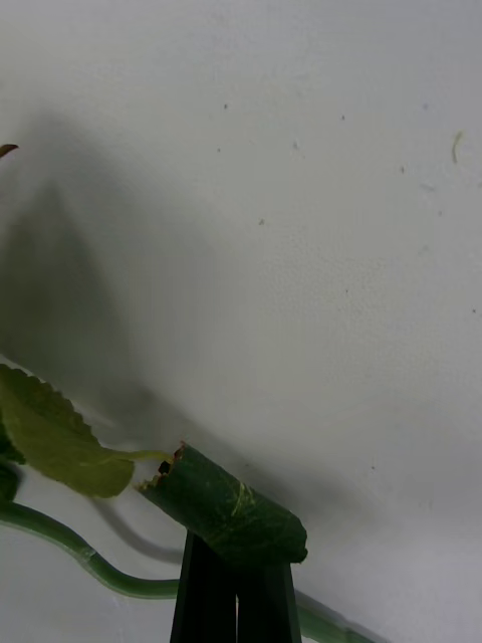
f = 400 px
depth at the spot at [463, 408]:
8.6 cm
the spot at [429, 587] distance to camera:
10.2 cm
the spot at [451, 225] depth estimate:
7.5 cm
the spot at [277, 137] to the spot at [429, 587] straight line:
11.7 cm
